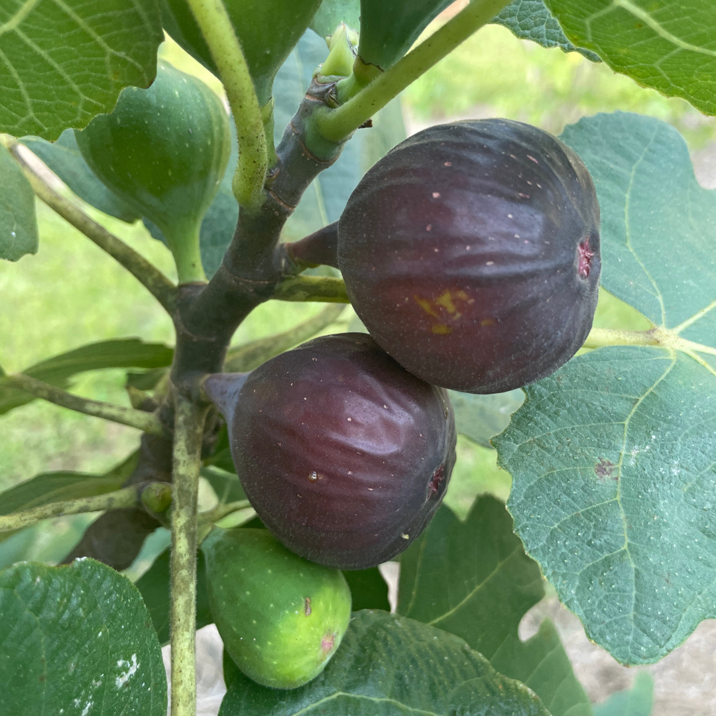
| less depth (the dark purple fig at x=475, y=255 vs the green unripe fig at x=163, y=156) | the dark purple fig |
| estimated 3D distance, the small green bud at x=340, y=53 to the fig stem at x=98, y=233 | 0.077 m |
| the green unripe fig at x=163, y=156 length | 0.048 m |
| the dark purple fig at x=475, y=255 grasp width | 0.046 m |
| the green unripe fig at x=163, y=156_width | 0.030 m |
| straight-line distance the green unripe fig at x=163, y=156 to the dark purple fig at x=475, y=255 | 0.087 m |
